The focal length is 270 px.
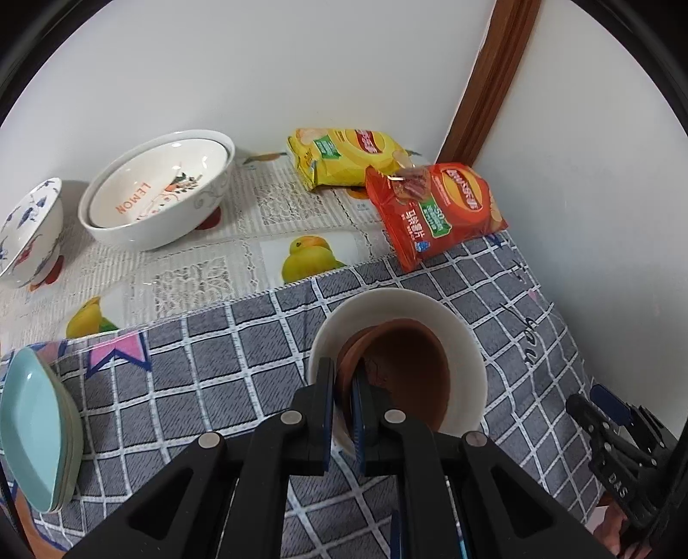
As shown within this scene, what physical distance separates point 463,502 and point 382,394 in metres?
0.048

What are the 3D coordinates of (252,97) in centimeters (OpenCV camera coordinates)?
(-12.1, -28.1, 27.4)

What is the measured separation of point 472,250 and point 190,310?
1.094 feet

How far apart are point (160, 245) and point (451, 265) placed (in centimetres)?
32.1

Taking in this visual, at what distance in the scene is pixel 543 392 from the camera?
21.7cm

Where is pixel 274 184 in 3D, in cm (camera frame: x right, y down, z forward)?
(-8.5, -15.0, 31.5)

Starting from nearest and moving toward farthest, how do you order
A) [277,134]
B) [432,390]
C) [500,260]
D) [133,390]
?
[432,390]
[133,390]
[500,260]
[277,134]

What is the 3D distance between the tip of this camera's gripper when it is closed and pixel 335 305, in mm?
109

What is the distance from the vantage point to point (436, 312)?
0.186m

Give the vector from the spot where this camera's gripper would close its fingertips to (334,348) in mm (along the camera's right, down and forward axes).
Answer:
(-3, -4, 32)

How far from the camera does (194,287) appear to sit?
21.8cm

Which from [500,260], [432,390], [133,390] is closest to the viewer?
[432,390]

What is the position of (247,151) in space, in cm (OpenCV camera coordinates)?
(-14.1, -22.7, 34.4)

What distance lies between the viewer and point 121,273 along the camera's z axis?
0.212 meters

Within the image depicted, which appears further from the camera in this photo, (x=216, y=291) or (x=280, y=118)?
(x=280, y=118)

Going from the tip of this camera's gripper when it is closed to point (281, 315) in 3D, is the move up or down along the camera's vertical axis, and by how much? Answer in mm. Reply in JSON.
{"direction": "up", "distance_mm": 21}

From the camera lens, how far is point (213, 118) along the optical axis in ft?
0.902

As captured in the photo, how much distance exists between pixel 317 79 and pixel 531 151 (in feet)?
1.269

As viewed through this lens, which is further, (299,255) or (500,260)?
(500,260)

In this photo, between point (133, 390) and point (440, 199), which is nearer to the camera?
point (133, 390)

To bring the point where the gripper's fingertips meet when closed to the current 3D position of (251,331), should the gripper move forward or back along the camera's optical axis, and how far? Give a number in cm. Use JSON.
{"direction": "forward", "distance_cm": 7.8}

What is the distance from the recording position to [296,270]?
0.247 meters

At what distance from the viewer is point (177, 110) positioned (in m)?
0.236

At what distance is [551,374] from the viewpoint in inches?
9.02

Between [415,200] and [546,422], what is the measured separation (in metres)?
0.284

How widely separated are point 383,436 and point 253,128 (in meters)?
0.408

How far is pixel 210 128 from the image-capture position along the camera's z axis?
0.285 m
